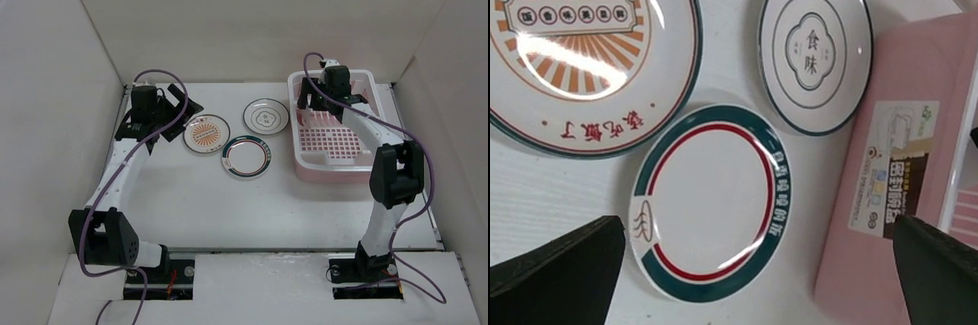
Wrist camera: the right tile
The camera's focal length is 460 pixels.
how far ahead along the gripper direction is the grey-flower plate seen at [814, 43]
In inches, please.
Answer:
12.7 inches
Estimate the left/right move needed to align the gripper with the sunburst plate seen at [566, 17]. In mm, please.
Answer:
left 131 millimetres
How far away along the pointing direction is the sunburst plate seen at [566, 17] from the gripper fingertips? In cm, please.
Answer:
19.0 centimetres
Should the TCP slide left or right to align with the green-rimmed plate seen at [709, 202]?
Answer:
left
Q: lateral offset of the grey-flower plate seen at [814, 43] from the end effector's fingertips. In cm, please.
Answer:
right 5.0 centimetres
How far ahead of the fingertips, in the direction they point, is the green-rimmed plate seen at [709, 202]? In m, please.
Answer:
0.158 metres
